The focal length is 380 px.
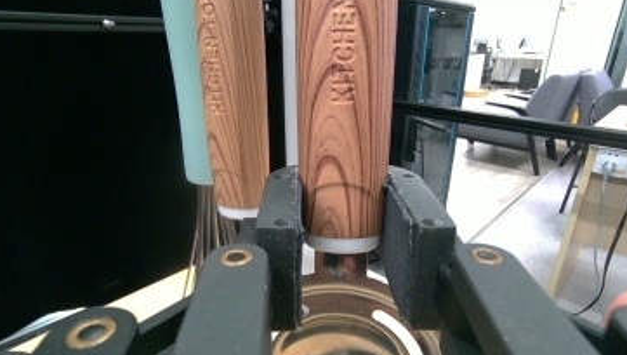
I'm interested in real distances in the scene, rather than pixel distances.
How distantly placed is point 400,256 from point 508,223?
2372 millimetres

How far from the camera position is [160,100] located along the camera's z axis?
3.750 feet

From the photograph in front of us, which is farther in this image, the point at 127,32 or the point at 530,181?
the point at 530,181

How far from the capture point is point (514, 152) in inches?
136.13

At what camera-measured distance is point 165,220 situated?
126.4cm

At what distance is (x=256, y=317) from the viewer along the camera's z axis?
0.056 m

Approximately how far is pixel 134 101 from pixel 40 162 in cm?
28.4

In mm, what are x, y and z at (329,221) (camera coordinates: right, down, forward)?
(4, 11, 96)

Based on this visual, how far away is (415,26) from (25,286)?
58.59 inches

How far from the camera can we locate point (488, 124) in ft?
3.415

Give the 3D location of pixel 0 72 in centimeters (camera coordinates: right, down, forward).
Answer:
(-70.6, -23.7, 86.3)

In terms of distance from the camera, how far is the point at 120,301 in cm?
53.0

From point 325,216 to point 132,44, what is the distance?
1.129 meters

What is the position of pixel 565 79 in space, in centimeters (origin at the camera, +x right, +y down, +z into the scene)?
(184.5, -71.8, 274.0)

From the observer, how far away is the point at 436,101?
1730mm

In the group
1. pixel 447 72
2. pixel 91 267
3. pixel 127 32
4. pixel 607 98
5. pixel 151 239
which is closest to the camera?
pixel 127 32

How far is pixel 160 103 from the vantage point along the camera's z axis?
1146 millimetres

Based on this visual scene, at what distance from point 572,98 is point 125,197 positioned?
9.893ft

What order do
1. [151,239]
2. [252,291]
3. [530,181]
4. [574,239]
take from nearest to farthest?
[252,291] < [151,239] < [574,239] < [530,181]

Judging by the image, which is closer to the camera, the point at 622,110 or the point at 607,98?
the point at 622,110

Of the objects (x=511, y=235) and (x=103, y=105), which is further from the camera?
(x=511, y=235)

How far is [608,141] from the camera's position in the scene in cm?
88.8

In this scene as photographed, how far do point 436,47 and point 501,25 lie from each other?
3.403m
